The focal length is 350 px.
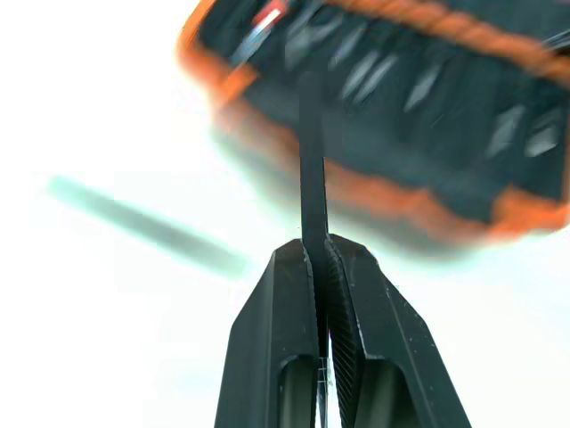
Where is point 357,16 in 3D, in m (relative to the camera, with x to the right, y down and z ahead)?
(0.041, -0.110, 0.194)

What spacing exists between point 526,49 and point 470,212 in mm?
108

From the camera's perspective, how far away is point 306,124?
0.111m

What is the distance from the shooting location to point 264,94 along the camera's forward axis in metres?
0.178

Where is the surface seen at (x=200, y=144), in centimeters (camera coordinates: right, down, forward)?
(-4.1, -3.3, 17.2)

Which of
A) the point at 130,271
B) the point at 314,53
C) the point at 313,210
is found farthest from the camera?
the point at 314,53

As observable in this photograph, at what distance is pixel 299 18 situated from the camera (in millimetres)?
195

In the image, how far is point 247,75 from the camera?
183mm

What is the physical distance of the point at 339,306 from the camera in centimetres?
7.2

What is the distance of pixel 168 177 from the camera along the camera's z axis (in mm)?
166

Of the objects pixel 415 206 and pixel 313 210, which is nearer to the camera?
pixel 313 210

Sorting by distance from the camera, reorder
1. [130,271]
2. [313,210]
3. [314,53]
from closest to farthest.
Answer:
[313,210], [130,271], [314,53]

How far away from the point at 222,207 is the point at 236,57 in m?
0.085

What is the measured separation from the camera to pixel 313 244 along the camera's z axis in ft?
0.314

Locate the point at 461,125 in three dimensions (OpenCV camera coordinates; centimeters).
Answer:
(8.9, -4.4, 17.3)

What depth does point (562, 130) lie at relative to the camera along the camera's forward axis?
0.569 feet

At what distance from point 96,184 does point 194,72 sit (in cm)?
7.6

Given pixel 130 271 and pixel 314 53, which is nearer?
pixel 130 271

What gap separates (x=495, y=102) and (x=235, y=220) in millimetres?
146

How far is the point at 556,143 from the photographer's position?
0.171m

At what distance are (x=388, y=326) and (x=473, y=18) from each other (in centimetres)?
20.8

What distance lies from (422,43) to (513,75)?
0.051m

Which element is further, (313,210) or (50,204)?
(50,204)
